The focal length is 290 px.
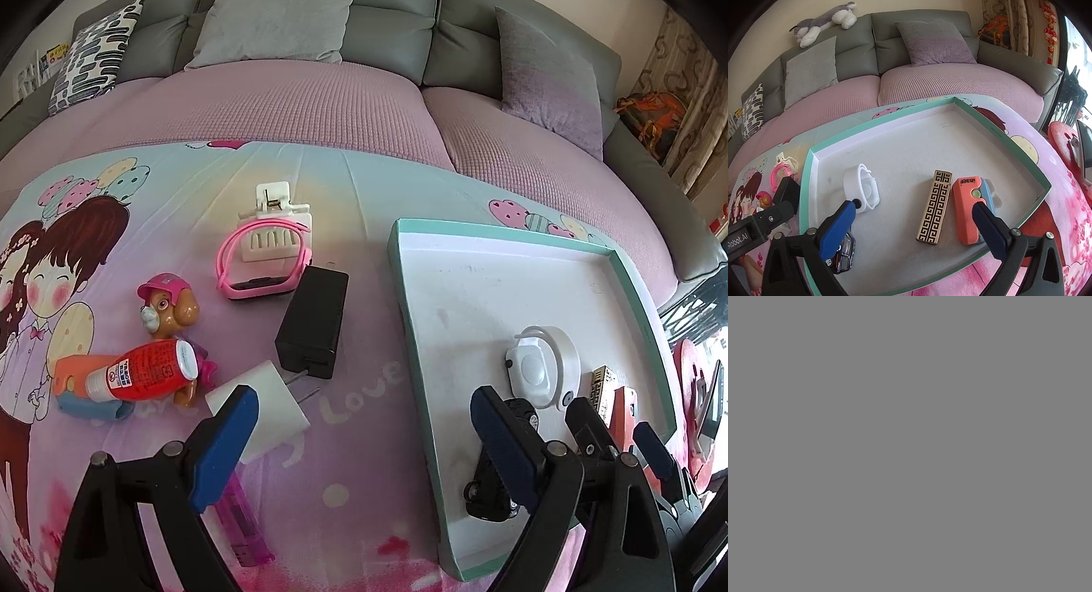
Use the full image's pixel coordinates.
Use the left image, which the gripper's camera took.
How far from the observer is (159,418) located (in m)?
0.130

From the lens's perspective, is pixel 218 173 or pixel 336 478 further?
pixel 218 173

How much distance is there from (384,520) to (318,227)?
0.207m

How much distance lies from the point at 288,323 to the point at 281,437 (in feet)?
0.185

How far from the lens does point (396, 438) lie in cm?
15.1

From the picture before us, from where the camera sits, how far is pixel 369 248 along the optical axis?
21.8cm

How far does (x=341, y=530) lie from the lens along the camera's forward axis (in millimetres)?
117

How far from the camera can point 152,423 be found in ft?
0.415

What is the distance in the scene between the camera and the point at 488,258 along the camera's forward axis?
0.233 m

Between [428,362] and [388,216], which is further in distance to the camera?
[388,216]

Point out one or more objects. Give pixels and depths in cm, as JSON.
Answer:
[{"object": "cloth", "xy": [359, 343], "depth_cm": 17.8}, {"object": "pink watch", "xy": [265, 264], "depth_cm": 19.6}]

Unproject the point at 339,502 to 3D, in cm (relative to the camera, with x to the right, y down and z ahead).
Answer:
(-1.3, 11.0, 12.7)

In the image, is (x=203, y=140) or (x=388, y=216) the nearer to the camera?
(x=388, y=216)

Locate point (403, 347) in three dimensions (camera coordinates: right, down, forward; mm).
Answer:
(25, 33, 182)

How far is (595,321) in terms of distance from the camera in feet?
0.728

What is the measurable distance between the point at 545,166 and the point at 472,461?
0.490 meters

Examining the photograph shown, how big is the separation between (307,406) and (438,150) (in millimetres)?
392

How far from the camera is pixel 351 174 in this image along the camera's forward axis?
0.870 feet
